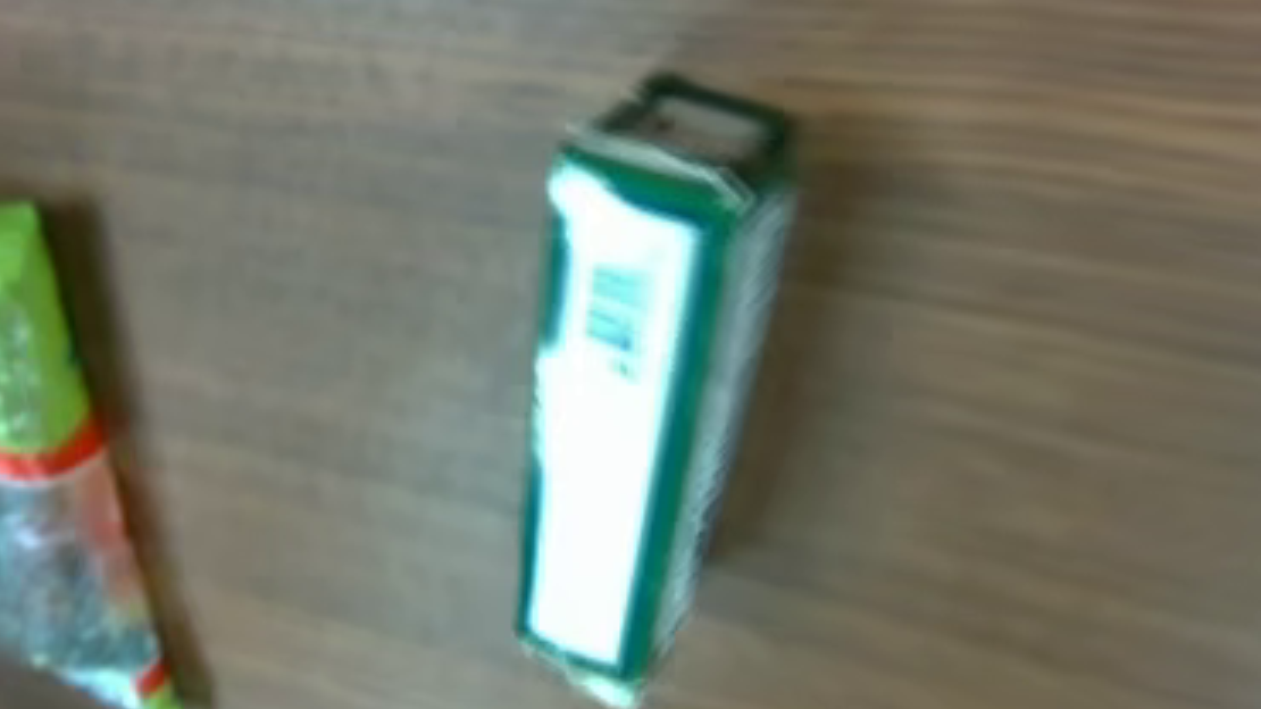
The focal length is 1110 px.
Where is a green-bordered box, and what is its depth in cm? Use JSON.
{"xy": [669, 185], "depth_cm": 14.0}
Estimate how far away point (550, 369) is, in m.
0.16
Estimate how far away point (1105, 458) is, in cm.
17.0
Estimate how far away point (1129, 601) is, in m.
0.18
